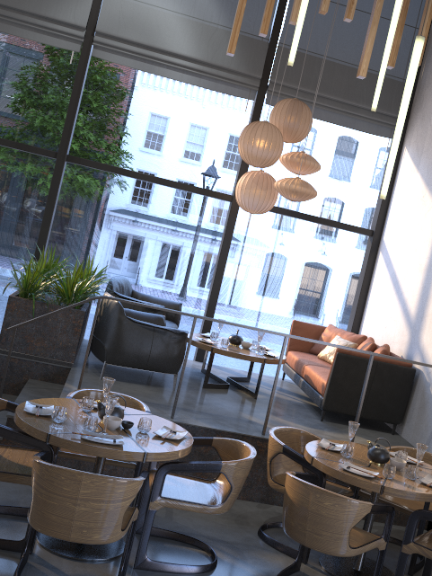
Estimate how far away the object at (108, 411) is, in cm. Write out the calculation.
Edges: (112, 393), (111, 433)
Actual size ≈ 23.7 cm
Size in the image = sqrt((112 - 111)^2 + (433 - 393)^2) = 40 px
Focal length ≈ 800 px
Distance = focal length * actual size / size in the image = 800 * 23.7 / 40 = 474.0 cm
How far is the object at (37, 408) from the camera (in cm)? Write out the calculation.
Edges: (24, 406), (53, 411)
Actual size ≈ 18.0 cm
Size in the image = sqrt((53 - 24)^2 + (411 - 406)^2) = 29 px
Distance = focal length * actual size / size in the image = 800 * 18.0 / 29 = 496.6 cm
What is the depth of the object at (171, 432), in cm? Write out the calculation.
Edges: (156, 430), (184, 437)
Actual size ≈ 18.5 cm
Size in the image = sqrt((184 - 156)^2 + (437 - 430)^2) = 29 px
Distance = focal length * actual size / size in the image = 800 * 18.5 / 29 = 510.3 cm
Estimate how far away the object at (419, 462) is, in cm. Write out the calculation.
Edges: (419, 443), (417, 477)
Actual size ≈ 23.9 cm
Size in the image = sqrt((419 - 417)^2 + (477 - 443)^2) = 34 px
Distance = focal length * actual size / size in the image = 800 * 23.9 / 34 = 562.4 cm
